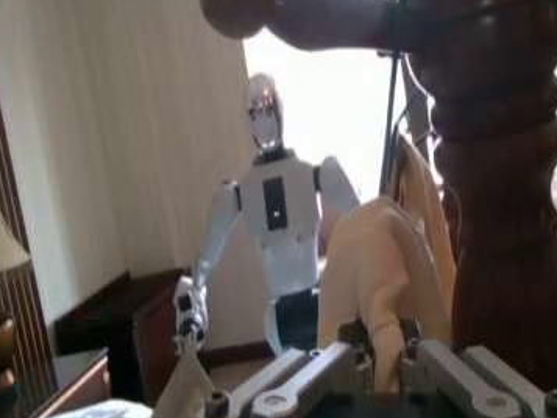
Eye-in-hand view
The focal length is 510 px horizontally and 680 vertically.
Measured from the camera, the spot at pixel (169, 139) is 3.80 m away.
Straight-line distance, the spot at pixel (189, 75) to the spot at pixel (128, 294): 1.21 m.
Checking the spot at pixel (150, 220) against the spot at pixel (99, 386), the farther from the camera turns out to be the spot at pixel (150, 220).
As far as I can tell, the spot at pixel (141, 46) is 3.74 m from the camera.
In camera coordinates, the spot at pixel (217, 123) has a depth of 3.72 m.
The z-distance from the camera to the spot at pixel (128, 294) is 3.61 m.
